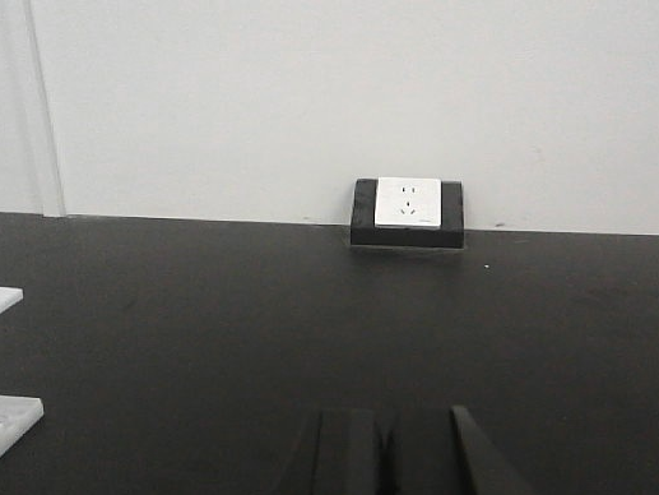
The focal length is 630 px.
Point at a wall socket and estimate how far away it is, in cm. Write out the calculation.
Pixel: (409, 203)
Opposite edges: (376, 201), (440, 203)
Size in the image = √((440 − 376)² + (203 − 201)²) = 64 px
Physical size ≈ 8.0 cm
Distance = focal length × physical size ÷ size in the image = 630 × 8.0 ÷ 64 = 78.8 cm
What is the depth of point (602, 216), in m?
0.876
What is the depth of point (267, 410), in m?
0.429
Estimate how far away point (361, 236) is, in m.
0.748
